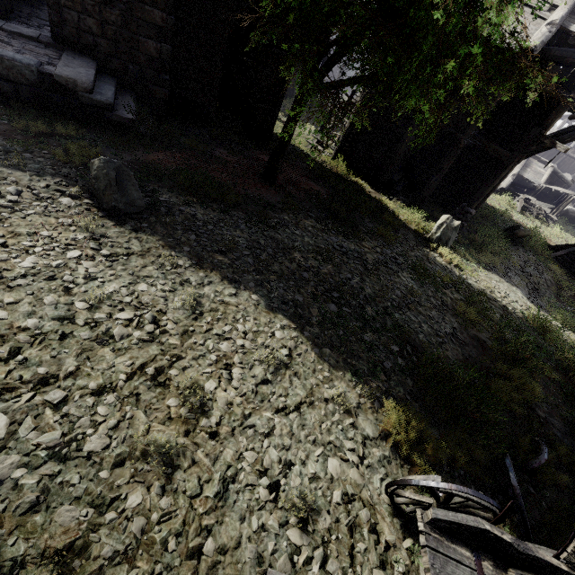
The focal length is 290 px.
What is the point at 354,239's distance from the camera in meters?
9.59

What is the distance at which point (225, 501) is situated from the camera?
3.04 meters

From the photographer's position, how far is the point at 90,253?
472 cm

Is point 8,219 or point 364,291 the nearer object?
point 8,219

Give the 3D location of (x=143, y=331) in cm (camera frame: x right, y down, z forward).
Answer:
(-206, 64, 411)

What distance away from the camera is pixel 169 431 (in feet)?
10.9

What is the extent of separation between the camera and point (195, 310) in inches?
188

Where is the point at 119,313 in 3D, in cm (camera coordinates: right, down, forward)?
(-243, 37, 417)

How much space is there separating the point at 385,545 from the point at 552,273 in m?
20.2

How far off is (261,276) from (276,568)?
452cm

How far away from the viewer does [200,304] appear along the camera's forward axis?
4.92m

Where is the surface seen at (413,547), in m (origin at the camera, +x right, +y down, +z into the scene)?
(1.51, 3.11, 3.44)

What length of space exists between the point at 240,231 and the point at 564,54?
50.5ft

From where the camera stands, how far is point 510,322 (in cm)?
952

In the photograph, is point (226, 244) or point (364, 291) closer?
point (226, 244)

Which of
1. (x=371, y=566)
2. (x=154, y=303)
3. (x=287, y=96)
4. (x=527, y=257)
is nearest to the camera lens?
(x=371, y=566)

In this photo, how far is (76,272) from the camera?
441 centimetres

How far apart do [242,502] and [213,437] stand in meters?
0.75

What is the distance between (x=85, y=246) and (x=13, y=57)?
6661 millimetres

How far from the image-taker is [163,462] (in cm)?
308

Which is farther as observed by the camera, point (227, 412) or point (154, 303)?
point (154, 303)

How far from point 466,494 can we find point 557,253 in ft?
75.6

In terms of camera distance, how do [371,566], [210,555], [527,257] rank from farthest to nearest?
[527,257] > [371,566] > [210,555]
